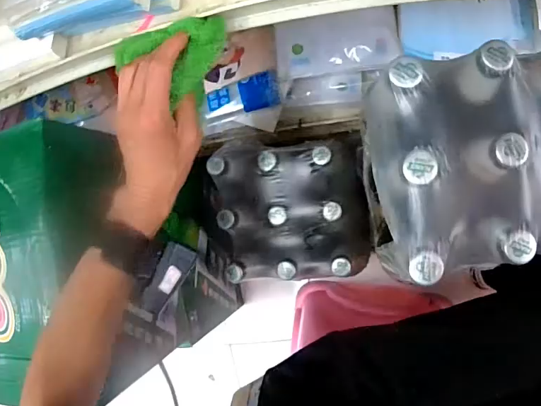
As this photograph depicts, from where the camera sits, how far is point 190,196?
684 mm

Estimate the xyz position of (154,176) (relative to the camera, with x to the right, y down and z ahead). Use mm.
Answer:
(-95, -21, 348)

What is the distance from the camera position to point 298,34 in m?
0.601

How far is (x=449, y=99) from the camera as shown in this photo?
363mm

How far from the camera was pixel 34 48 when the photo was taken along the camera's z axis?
35.1 cm

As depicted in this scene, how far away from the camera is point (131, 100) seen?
1.122 ft

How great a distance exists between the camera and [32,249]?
370 millimetres

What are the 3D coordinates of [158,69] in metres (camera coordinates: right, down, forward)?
(-0.093, -0.103, 0.330)

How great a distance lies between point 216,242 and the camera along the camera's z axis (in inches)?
29.63

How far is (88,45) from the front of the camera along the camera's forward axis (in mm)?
376

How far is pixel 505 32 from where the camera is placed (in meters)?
0.564

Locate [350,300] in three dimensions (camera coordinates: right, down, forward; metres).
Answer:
(0.141, 0.177, 0.767)
